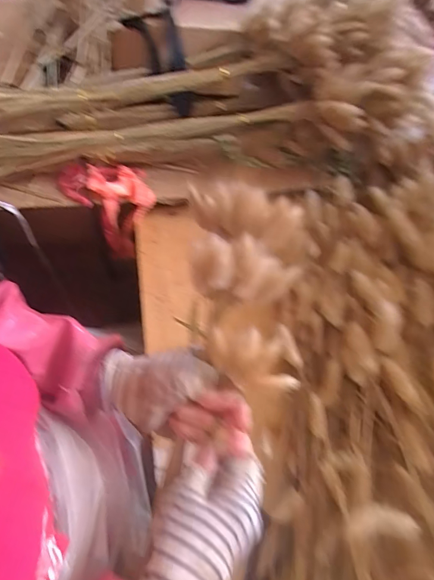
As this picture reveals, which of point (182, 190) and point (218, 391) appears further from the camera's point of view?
point (182, 190)

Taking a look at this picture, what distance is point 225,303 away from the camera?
33.5 cm

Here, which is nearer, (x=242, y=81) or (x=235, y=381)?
(x=235, y=381)

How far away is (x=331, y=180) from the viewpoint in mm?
531

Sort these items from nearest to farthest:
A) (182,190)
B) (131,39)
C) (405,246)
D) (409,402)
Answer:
(409,402), (405,246), (182,190), (131,39)

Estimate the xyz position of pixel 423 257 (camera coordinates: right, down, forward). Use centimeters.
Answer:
(21.9, -3.3, 42.8)

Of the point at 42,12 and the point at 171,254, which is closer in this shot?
the point at 171,254

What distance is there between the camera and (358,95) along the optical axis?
491 millimetres

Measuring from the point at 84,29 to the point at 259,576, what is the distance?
2.456 feet

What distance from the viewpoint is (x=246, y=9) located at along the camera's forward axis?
1.840 feet

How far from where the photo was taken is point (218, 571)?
0.249 m

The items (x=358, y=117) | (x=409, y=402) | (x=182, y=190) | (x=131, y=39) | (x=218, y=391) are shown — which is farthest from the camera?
(x=131, y=39)

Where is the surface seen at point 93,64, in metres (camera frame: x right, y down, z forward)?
(-0.187, -0.334, 0.561)

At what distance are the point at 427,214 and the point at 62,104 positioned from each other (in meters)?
0.463

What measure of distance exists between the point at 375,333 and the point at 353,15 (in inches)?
15.34

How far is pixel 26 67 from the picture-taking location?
0.587 metres

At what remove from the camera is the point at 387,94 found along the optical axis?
475 millimetres

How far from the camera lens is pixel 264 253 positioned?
297 mm

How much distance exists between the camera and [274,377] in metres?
0.300

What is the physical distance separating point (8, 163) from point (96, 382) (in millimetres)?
329

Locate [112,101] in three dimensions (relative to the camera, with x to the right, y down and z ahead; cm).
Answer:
(-14.2, -25.0, 50.2)

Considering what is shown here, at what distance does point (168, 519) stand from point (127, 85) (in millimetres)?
485

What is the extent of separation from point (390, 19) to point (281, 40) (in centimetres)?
12.3
